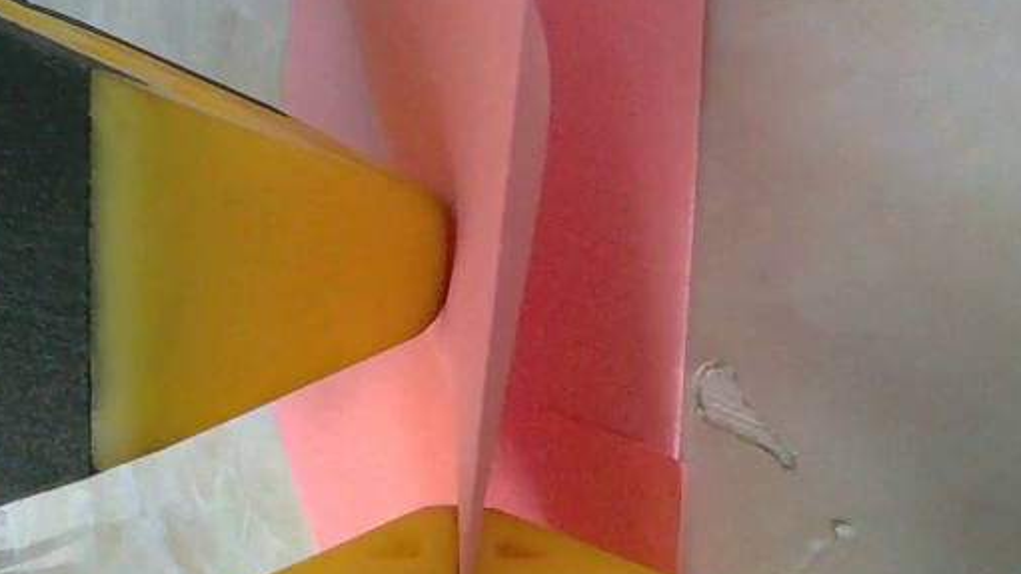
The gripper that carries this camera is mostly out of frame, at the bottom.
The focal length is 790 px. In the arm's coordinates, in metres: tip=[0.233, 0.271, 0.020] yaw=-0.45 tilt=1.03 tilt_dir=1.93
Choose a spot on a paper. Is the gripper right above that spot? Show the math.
Paper: pixel (612, 165)
Where the gripper would land: (521, 538)
Error right in the image ~ 0.017 m
Error up in the image ~ 0.045 m
Image right, in the arm's axes = (cos(yaw), sin(yaw)) = (cos(-0.45), sin(-0.45)) = (0.900, -0.435)
Image up, in the arm's axes = (-sin(yaw), cos(yaw)) = (0.435, 0.900)
Move = error right * image right + error up * image up = 0.017 * (0.900, -0.435) + 0.045 * (0.435, 0.900) = (0.035, 0.033) m
Target = tip + move = (0.233, 0.271) + (0.035, 0.033) = (0.268, 0.304) m
Length of the move = sqrt(0.035**2 + 0.033**2) = 0.048 m
Lined up (within 0.02 m)? 0.048 >= 0.02, so no
